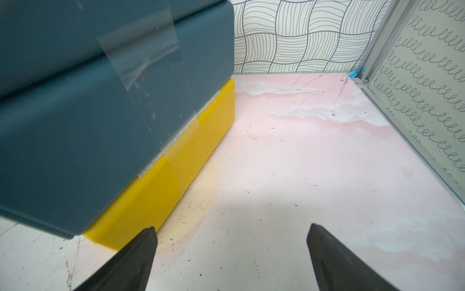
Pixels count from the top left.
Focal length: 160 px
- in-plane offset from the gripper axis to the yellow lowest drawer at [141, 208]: 7.9 cm left, 2.5 cm down
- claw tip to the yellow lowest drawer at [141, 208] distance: 9.3 cm
